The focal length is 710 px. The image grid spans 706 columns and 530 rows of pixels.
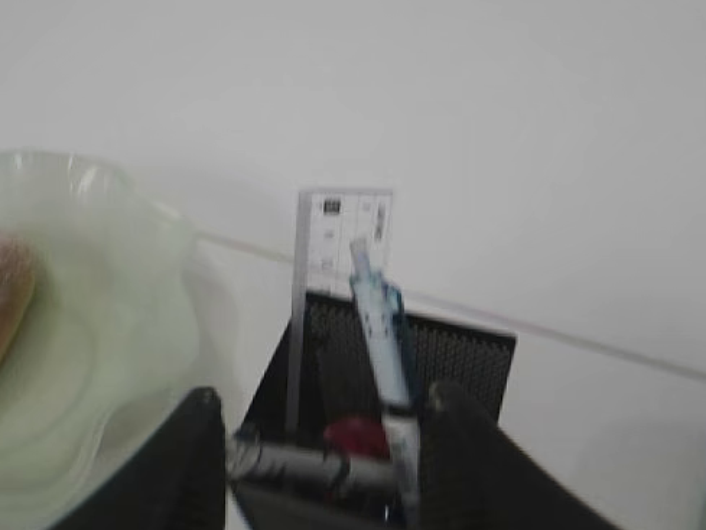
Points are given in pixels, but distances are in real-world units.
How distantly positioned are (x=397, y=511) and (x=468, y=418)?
0.375ft

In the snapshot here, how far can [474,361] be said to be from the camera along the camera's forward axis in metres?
0.235

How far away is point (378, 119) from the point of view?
464mm

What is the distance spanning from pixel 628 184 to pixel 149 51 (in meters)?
0.352

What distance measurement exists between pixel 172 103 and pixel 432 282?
0.772 feet

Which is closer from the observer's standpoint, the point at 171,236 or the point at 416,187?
the point at 171,236

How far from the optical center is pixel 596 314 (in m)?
0.357

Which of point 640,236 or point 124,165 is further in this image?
point 124,165

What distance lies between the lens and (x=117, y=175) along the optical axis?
0.369m

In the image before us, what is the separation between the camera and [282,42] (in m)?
0.527

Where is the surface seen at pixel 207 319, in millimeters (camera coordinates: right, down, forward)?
(-76, 29, 368)

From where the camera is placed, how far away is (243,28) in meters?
0.542

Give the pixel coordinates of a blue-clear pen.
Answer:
[381, 332]

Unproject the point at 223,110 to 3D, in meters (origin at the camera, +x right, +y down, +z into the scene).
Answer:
(-0.089, -0.106, 0.480)

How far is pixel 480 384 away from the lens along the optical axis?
23.9 centimetres

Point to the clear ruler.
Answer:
[338, 241]

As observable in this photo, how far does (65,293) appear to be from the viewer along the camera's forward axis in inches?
14.89

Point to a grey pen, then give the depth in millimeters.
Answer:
(311, 468), 207 millimeters

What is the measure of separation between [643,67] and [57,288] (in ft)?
1.293
